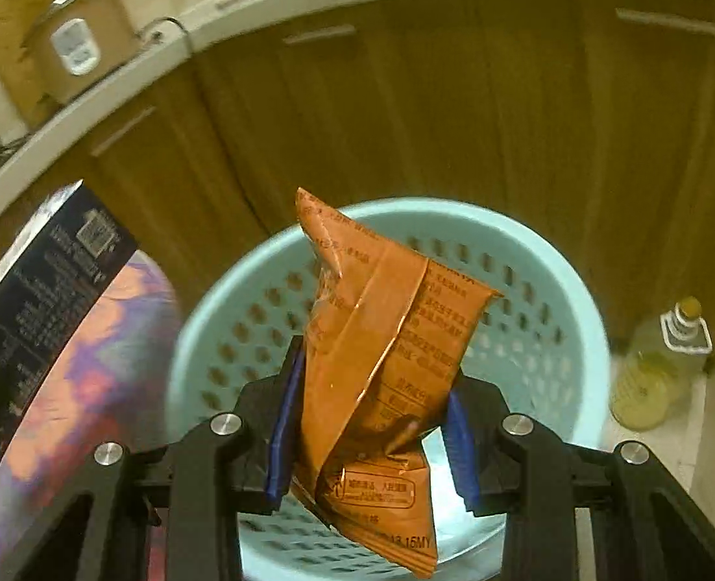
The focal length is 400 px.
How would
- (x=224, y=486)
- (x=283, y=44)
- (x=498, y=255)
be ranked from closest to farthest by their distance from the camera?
(x=224, y=486) < (x=498, y=255) < (x=283, y=44)

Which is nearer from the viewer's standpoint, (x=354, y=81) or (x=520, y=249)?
(x=520, y=249)

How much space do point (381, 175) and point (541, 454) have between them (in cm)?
68.7

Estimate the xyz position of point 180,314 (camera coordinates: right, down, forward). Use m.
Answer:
(-0.132, 0.020, 0.278)

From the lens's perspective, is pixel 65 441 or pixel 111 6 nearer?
pixel 65 441

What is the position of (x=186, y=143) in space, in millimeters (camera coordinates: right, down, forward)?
(-327, -271, 672)

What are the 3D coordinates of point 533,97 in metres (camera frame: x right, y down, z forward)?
(0.228, -0.248, 0.440)

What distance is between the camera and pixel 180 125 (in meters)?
0.646

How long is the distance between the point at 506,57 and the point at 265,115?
0.496 metres

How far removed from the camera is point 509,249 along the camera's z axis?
9.76 inches

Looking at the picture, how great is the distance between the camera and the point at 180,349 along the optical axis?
0.260 metres

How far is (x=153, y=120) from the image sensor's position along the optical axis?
59.8cm

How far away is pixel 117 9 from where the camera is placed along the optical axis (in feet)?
2.008

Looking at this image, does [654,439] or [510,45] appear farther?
[654,439]

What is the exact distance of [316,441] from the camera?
9.3 centimetres

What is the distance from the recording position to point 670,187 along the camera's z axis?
0.410 m

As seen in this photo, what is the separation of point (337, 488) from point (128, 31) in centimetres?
99.8

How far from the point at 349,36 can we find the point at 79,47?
0.600 metres

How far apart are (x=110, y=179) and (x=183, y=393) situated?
0.519 m

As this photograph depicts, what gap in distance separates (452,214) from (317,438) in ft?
0.700

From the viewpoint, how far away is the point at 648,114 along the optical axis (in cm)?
35.9

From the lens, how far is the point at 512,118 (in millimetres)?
482

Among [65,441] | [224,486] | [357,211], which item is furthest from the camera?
[357,211]
